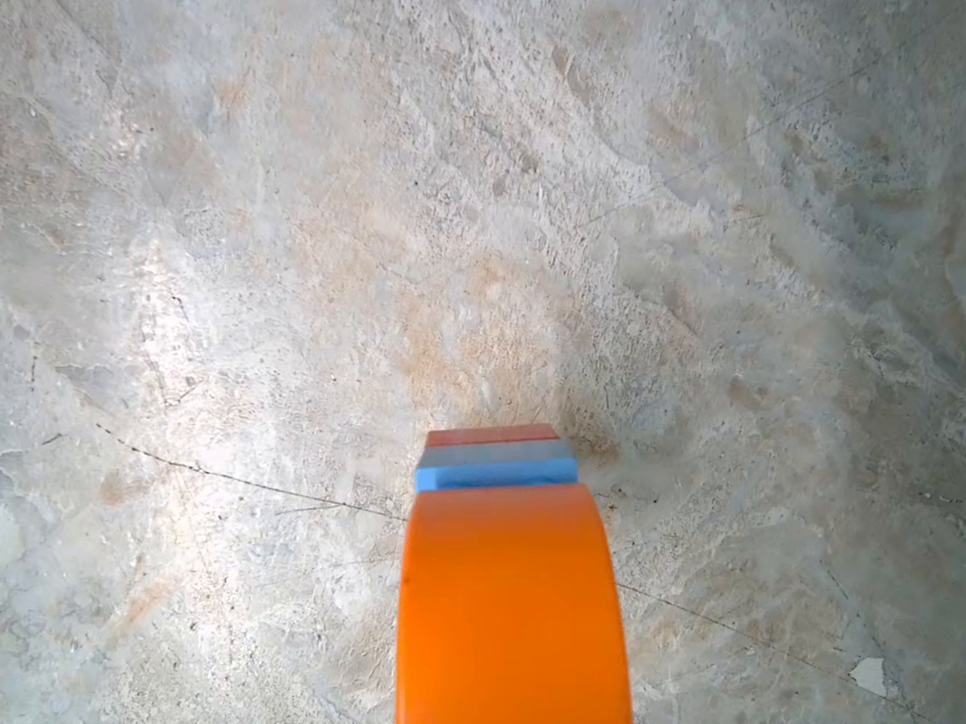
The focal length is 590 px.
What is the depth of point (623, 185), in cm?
22.0
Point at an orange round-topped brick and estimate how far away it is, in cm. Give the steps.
Position in the image: (512, 645)
Opposite edges: (396, 701), (628, 690)
Size in pixels = sqrt((628 - 396)**2 + (701 - 690)**2) = 232 px
True size ~ 3.1 cm
Distance from the camera = focal length * true size / size in pixels = 590 * 3.1 / 232 = 7.9 cm
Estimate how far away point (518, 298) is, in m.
0.223
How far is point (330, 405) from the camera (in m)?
0.222
